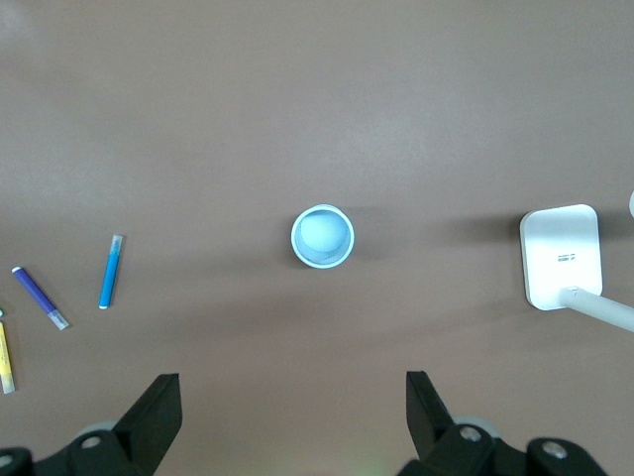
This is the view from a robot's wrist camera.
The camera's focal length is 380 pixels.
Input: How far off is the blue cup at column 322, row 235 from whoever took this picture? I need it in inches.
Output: Roughly 25.1 in.
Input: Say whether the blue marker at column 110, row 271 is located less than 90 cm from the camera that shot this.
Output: Yes.
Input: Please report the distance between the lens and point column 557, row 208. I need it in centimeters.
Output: Roughly 62.2 cm.
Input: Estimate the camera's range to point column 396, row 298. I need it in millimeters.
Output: Roughly 658 mm.
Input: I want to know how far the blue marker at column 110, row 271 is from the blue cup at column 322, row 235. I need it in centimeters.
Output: Roughly 36.8 cm.
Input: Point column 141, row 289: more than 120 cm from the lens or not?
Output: No.
